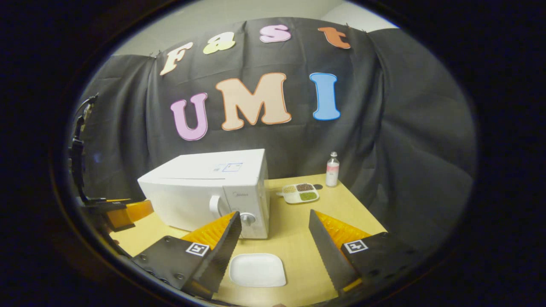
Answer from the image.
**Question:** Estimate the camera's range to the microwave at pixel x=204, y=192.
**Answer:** 0.301 meters.

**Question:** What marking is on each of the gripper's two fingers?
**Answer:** Each finger has a small square black-and-white tag on it.

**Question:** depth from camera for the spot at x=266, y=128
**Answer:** 0.710 meters.

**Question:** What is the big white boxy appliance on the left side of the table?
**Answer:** a microwave

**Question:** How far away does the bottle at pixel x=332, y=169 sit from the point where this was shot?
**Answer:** 0.630 meters.

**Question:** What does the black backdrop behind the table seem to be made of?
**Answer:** fabric

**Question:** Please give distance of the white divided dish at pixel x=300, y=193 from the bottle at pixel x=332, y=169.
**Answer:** 0.207 meters.

